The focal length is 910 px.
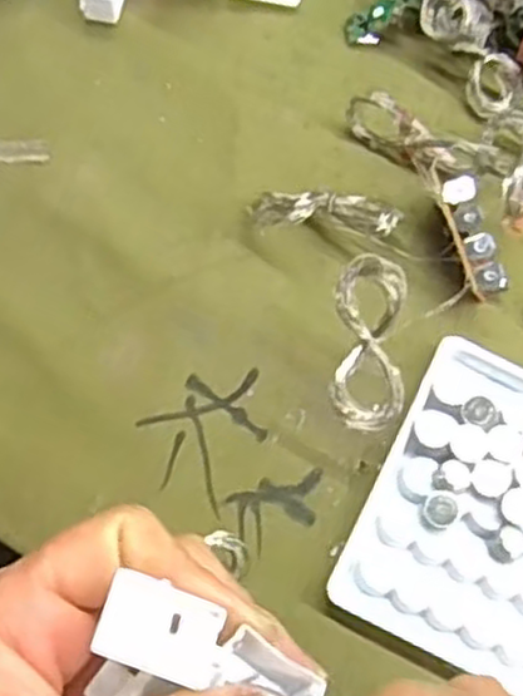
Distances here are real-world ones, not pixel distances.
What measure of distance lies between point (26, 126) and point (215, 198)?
70 millimetres

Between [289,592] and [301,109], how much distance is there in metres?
0.166

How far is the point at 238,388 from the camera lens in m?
0.293

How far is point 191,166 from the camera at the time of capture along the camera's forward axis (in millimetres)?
314

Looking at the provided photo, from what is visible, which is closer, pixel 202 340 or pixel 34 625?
pixel 34 625

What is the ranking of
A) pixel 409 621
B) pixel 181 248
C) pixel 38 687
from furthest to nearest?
pixel 181 248
pixel 409 621
pixel 38 687

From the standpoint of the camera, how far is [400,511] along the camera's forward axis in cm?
28.1

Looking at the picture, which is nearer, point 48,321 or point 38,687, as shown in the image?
point 38,687

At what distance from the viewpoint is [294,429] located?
0.290 meters

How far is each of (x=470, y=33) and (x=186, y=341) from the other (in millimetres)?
148

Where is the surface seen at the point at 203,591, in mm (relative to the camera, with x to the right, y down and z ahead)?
(-13, 56, 211)

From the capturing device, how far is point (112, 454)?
0.282 metres

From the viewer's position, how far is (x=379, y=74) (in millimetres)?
332

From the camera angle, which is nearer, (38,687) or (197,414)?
(38,687)

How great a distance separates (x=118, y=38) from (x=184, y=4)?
0.028m

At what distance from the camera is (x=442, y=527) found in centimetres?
28.0

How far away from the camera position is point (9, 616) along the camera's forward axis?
0.203 meters

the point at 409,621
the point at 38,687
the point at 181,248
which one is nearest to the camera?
the point at 38,687

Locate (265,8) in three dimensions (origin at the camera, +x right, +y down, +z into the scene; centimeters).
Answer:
(0.1, -12.5, 33.6)

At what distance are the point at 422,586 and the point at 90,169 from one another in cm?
17.5

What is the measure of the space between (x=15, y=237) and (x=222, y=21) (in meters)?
0.111

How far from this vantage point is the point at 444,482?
281mm

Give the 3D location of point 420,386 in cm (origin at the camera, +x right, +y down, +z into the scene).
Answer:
(5.1, 1.2, 29.0)
